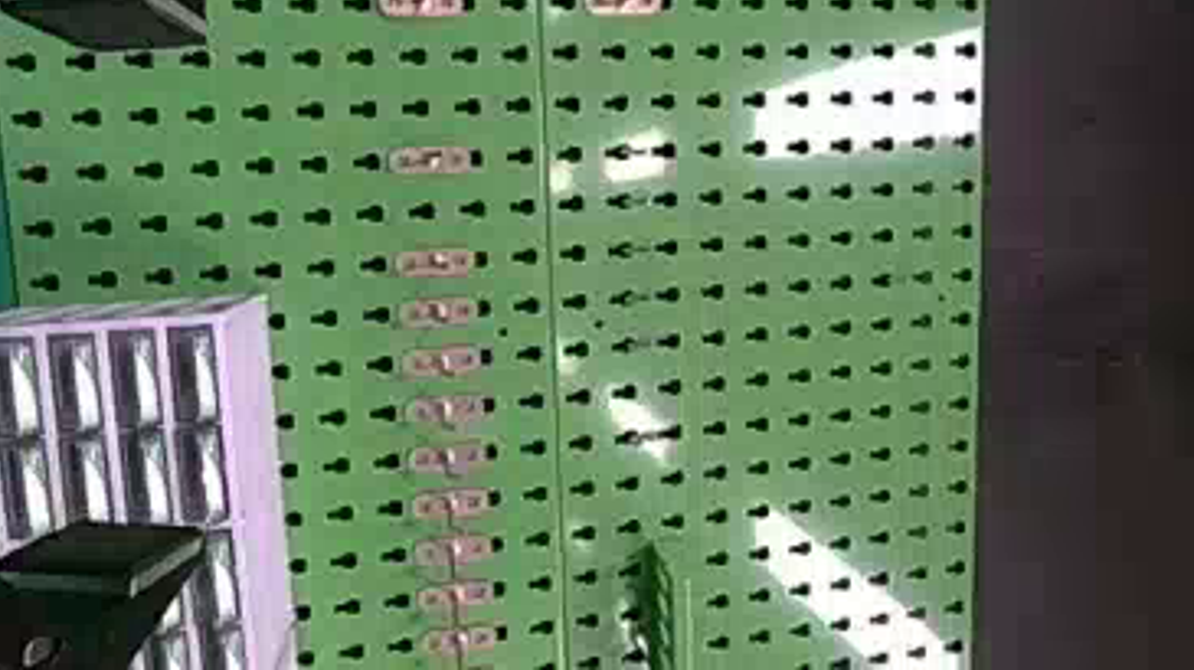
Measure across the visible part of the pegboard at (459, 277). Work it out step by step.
Physical size: about 98.7 cm
Edges: (21, 277), (976, 277)
Apparent size = 976 - 21 = 955 px
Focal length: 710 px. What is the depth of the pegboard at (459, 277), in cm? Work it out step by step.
Depth = focal length * physical size / apparent size = 710 * 98.7 / 955 = 73.4 cm
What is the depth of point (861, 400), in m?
0.787
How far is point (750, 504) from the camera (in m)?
0.778
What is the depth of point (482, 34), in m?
0.686
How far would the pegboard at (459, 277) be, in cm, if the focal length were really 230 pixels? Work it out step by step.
Depth = focal length * physical size / apparent size = 230 * 98.7 / 955 = 23.8 cm
